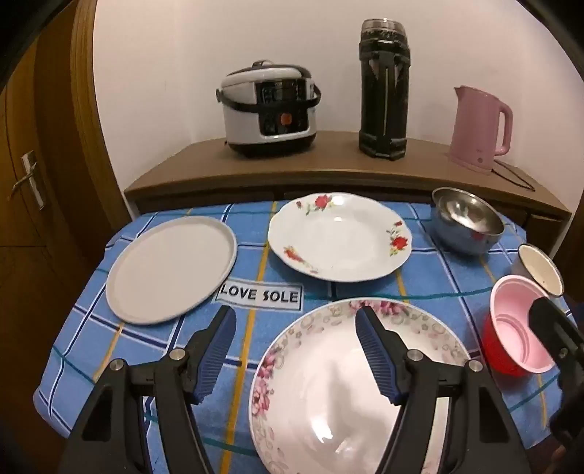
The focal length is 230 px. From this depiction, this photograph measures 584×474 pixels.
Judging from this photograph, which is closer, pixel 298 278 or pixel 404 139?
pixel 298 278

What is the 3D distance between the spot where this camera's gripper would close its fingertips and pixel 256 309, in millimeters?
97

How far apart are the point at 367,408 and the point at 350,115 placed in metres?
0.763

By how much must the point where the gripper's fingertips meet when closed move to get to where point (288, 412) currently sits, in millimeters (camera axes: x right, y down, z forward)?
(-4, 82, 2)

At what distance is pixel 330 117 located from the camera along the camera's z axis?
641 mm

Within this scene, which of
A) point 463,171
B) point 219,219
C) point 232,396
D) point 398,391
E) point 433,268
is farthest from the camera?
point 463,171

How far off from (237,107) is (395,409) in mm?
495

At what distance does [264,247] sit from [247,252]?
0.078ft

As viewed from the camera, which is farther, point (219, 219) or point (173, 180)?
point (173, 180)

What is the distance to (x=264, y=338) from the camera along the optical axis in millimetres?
193

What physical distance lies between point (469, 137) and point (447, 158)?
0.331 feet

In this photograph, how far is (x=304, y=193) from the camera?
1.321ft

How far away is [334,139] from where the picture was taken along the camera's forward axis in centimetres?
56.4

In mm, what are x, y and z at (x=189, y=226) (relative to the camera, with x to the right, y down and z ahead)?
(-170, -41, 337)

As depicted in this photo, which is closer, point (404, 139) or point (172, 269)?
point (172, 269)

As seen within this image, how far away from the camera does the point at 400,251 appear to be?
0.776 ft

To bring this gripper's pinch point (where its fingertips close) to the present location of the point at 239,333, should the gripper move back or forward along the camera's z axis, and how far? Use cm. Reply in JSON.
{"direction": "forward", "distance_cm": 6.6}

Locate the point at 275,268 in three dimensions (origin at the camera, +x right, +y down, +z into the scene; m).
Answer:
(-0.021, 0.020, 0.261)

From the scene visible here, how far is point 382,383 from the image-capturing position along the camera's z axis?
7.4 cm

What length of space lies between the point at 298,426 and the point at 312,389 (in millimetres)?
32

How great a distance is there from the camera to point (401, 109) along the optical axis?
0.360 meters

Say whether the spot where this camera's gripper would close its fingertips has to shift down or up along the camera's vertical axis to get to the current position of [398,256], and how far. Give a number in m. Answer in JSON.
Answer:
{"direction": "up", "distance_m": 0.028}

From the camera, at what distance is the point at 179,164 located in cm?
49.2

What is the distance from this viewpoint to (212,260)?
27.2cm

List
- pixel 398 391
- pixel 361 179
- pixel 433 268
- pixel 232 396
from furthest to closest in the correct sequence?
pixel 361 179, pixel 433 268, pixel 232 396, pixel 398 391

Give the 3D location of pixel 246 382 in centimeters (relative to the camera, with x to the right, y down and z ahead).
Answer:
(-3.9, 10.8, 15.9)

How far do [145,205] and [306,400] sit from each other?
51.6cm
